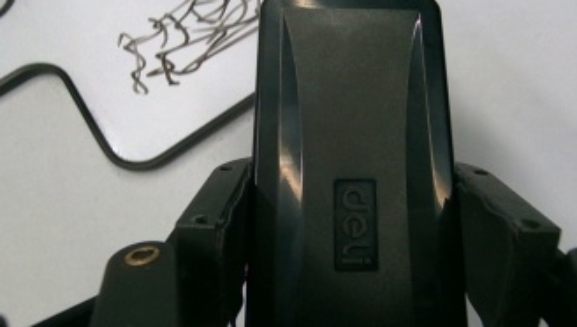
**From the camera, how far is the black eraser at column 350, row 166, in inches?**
about 3.1 in

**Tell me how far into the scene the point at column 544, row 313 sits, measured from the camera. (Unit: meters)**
about 0.063 m

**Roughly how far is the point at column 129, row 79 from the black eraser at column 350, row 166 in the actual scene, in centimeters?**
about 13.9 cm

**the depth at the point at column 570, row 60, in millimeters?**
about 159 mm

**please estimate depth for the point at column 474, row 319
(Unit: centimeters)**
about 12.7 cm

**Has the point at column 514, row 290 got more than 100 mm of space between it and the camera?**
no

